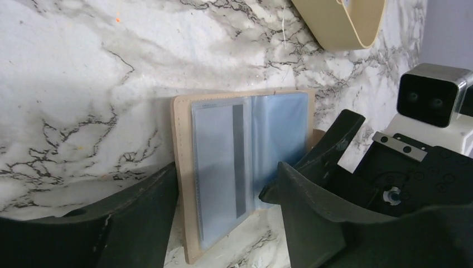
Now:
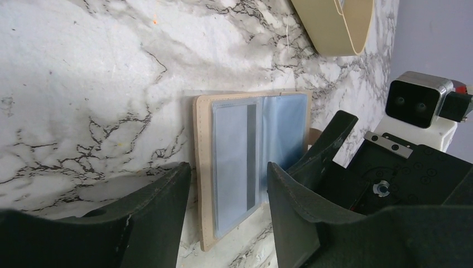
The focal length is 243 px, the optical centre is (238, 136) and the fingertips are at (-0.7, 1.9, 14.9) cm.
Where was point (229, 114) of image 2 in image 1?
[211, 115]
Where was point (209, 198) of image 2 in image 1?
[192, 206]
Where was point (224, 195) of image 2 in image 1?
[209, 202]
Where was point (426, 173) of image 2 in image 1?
[443, 182]
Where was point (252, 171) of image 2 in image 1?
[241, 176]
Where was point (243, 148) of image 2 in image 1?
[229, 151]
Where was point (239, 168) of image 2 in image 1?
[225, 172]
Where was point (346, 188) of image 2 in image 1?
[352, 196]
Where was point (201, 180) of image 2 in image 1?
[182, 185]
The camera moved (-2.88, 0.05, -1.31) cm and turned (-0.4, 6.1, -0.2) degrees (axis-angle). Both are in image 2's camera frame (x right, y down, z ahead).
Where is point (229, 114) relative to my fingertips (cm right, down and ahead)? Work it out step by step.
In image 1: (211, 115)
Lens distortion: small
Corrected for the turn = (211, 115) rotated by (0.4, -6.1, 0.2) degrees = (184, 113)
Disparity in x = 184 - 229 = -45 px
Pixels from centre = 184 - 238 = -54 px
Depth = (focal length * move right - pixels from centre * move ahead) / disparity = (243 * (-2.88) - (-54) * (-1.31)) / (-45) = (-699.84 - 70.74) / (-45) = -770.58 / (-45) = 17.1 cm
Right of the camera = (x - centre x) * depth / focal length = (229 - 238) * 17.1 / 243 = -0.6 cm
Down from the camera = (y - centre y) * depth / focal length = (114 - 136) * 17.1 / 243 = -1.5 cm
Offset = (right, down, depth) - fingertips = (-0.6, -1.5, 17.1) - (-0.7, 1.9, 14.9) = (0.1, -3.4, 2.2) cm
Would the fingertips close on that exact spot? no
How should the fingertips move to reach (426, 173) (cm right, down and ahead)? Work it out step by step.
In image 1: (443, 182)
Lens distortion: small
Corrected for the turn = (443, 182) rotated by (0.4, -6.1, 0.2) degrees = (402, 177)
Disparity in x = 402 - 426 = -24 px
Pixels from centre = 402 - 238 = 164 px
Depth = (focal length * move right - pixels from centre * move ahead) / disparity = (243 * (-2.88) - 164 * (-1.31)) / (-24) = (-699.84 - (-214.84)) / (-24) = -485 / (-24) = 20.2 cm
Right of the camera: about 15.9 cm
Down from the camera: about 3.1 cm
Offset = (right, down, depth) - fingertips = (15.9, 3.1, 20.2) - (-0.7, 1.9, 14.9) = (16.6, 1.2, 5.3) cm
Would the fingertips close on that exact spot? no
